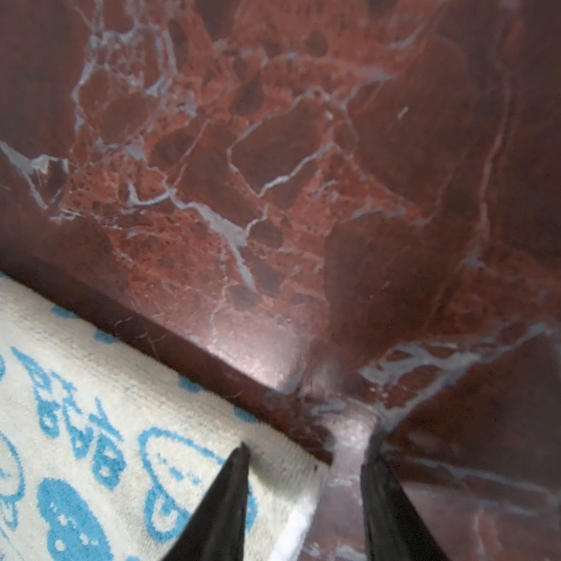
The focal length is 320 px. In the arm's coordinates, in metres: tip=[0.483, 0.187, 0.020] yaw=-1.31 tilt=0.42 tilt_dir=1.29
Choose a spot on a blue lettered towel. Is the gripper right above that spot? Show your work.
Blue lettered towel: pixel (61, 450)
Going straight down, the gripper lands at: (304, 446)
Error right in the image ~ -0.112 m
Error up in the image ~ -0.030 m
Image right, in the arm's axes = (cos(yaw), sin(yaw)) = (cos(-1.31), sin(-1.31)) = (0.258, -0.966)
Image up, in the arm's axes = (-sin(yaw), cos(yaw)) = (0.966, 0.258)
Move = error right * image right + error up * image up = -0.112 * (0.258, -0.966) + (-0.030) * (0.966, 0.258) = (-0.058, 0.100) m
New position = tip + move = (0.483, 0.187) + (-0.058, 0.100) = (0.425, 0.287) m
Length of the move = sqrt((-0.058)**2 + 0.100**2) = 0.116 m
Lined up (within 0.02 m)? 0.116 >= 0.02, so no
